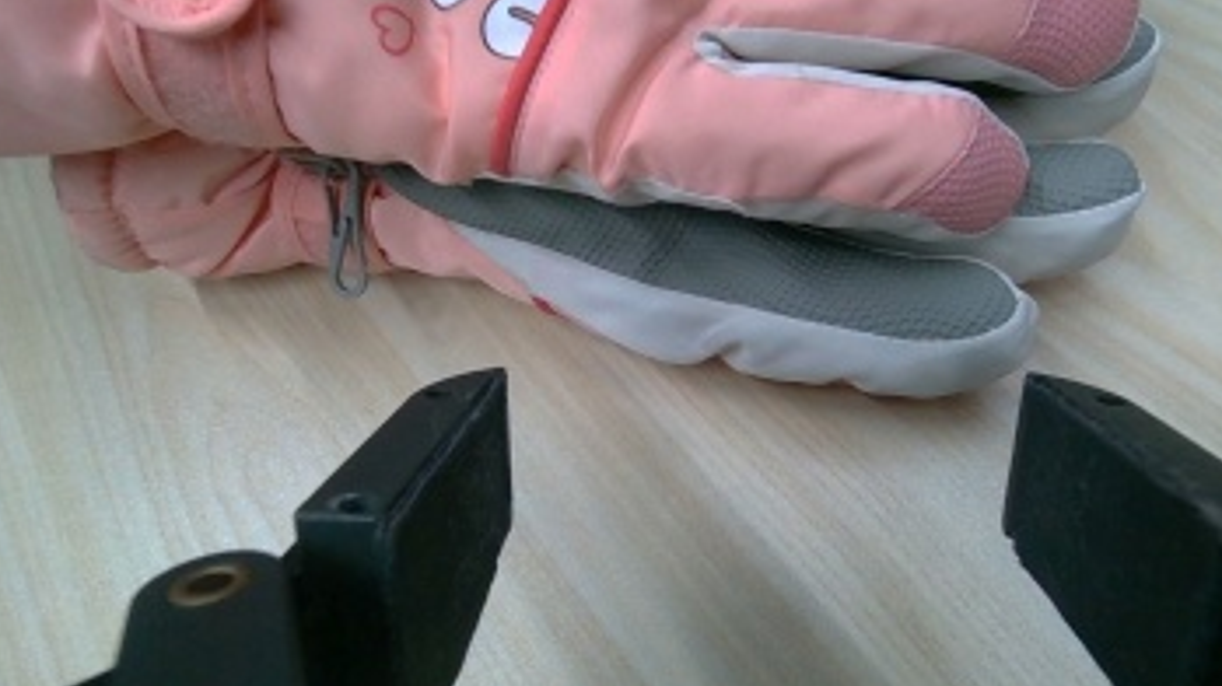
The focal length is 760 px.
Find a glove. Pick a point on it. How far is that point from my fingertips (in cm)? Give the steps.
Where the fingertips would meet: pixel (745, 404), depth ≈ 11.2 cm
Glove: pixel (740, 82), depth ≈ 11.6 cm
Ahead = object depth - fingertip depth = 11.6 - 11.2 = 0.4 cm
Right of the fingertips ≈ 0.0 cm
Down from the fingertips ≈ -4.9 cm
Distance = √(ahead² + right² + down²) = √(0.4² + 0.0² + (-4.9)²) = 4.9 cm
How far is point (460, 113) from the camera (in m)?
0.123
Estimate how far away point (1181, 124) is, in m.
0.170
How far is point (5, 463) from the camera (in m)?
0.163
